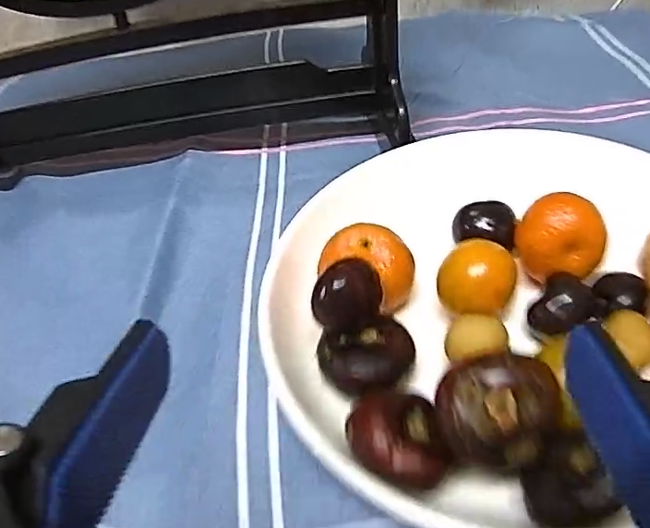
* **viewer distance to pixel x=633, y=291 (millimeters):** 231
* **pixel x=449, y=228 distance from pixel x=633, y=291 (millimeters):** 109
* **pixel x=320, y=240 to pixel x=162, y=259 straight line (millimeters):** 96
* **direct distance pixel x=619, y=426–pixel x=324, y=360 (millimeters):** 150
* **closer to camera (pixel x=619, y=426 vs pixel x=449, y=228):** pixel x=619, y=426
* **estimated depth of pixel x=324, y=360 (millimeters):** 230
* **pixel x=320, y=240 distance to camera (millimeters):** 287
* **depth of pixel x=162, y=259 (millimeters):** 316
